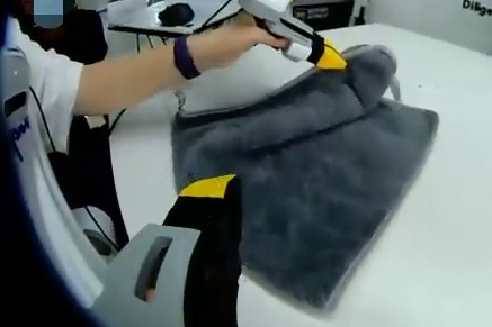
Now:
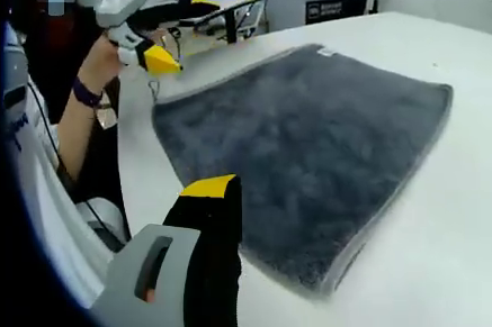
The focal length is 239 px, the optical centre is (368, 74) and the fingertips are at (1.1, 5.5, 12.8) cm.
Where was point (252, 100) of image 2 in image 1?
[245, 122]
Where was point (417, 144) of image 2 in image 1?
[403, 172]
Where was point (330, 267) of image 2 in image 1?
[333, 290]
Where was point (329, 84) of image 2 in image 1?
[319, 107]
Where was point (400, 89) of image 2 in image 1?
[387, 114]
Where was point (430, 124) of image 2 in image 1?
[416, 150]
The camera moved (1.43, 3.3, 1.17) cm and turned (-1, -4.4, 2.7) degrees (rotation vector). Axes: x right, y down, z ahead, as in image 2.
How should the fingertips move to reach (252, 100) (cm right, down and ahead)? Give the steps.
In image 1: (245, 122)
Lens distortion: too large to triangulate
Depth by eye ≈ 29.8 cm
Right of the camera ≈ -15.9 cm
Down from the camera ≈ 3.5 cm
From the fingertips = (right, down, depth) − fingertips = (-15.9, 3.5, 29.8) − (1.1, 5.5, 12.8) = (-17.0, -2.0, 17.0) cm
Between the fingers? no
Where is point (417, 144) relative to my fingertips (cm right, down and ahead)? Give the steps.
In image 1: (403, 172)
Lens distortion: too large to triangulate
Depth by eye ≈ 26.0 cm
Right of the camera ≈ 5.5 cm
Down from the camera ≈ 8.0 cm
From the fingertips = (right, down, depth) − fingertips = (5.5, 8.0, 26.0) − (1.1, 5.5, 12.8) = (4.4, 2.5, 13.2) cm
Between the fingers? no
